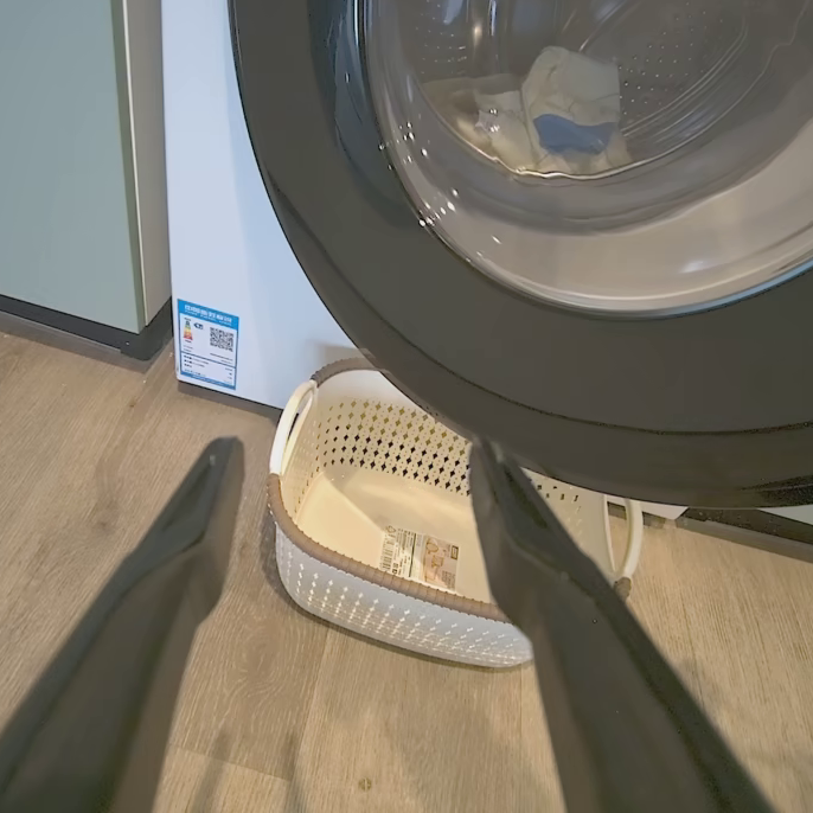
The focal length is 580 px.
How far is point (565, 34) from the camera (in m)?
0.378
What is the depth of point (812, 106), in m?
0.355
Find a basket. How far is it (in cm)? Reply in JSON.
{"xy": [427, 595], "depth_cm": 40.5}
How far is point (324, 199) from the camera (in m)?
0.428
